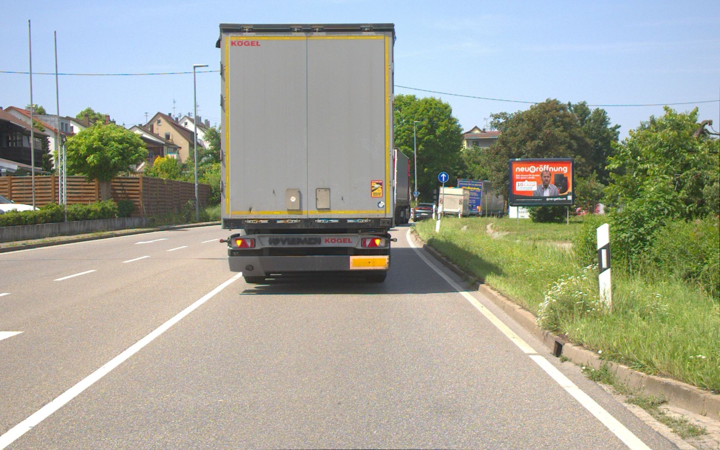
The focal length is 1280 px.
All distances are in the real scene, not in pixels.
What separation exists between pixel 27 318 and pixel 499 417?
27.0 feet

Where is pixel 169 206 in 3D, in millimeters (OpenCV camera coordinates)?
(-8544, -630, 58398)

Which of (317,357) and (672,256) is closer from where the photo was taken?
(317,357)

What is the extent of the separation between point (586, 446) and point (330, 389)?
2.73m

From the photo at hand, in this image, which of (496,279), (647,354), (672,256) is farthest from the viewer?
(672,256)

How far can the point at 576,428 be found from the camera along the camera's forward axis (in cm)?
847

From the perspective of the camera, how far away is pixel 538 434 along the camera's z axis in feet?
26.8

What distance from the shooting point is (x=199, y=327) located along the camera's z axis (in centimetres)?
1455

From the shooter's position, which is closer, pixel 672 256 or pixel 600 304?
pixel 600 304

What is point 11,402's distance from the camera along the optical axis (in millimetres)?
9328

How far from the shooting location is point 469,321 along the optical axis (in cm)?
1514

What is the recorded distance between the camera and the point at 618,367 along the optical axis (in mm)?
10441

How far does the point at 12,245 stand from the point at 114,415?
84.9 feet

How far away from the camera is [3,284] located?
2117cm

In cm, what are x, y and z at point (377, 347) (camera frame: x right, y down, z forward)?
(20, 125, 1274)

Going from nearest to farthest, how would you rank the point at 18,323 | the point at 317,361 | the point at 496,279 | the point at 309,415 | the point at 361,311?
the point at 309,415 → the point at 317,361 → the point at 18,323 → the point at 361,311 → the point at 496,279

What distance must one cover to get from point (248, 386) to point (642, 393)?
3.09m

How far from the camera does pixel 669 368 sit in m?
9.80

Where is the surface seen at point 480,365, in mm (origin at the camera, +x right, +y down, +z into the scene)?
(1096, 1290, 11501)

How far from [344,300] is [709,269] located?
19.2 ft

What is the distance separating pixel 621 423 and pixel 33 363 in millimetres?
5406

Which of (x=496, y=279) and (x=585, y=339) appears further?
(x=496, y=279)

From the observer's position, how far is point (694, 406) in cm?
911
